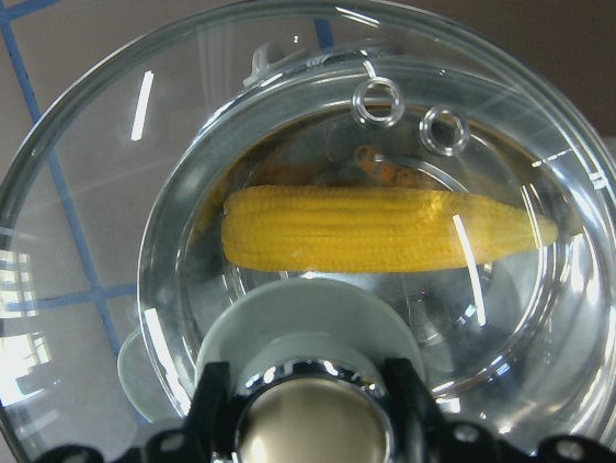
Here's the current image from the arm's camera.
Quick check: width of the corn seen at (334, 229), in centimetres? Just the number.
4.2
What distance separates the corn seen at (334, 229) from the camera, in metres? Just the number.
0.252
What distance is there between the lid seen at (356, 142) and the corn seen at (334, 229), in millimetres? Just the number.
45
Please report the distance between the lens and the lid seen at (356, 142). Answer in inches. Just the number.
9.6
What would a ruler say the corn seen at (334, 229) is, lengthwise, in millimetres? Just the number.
155
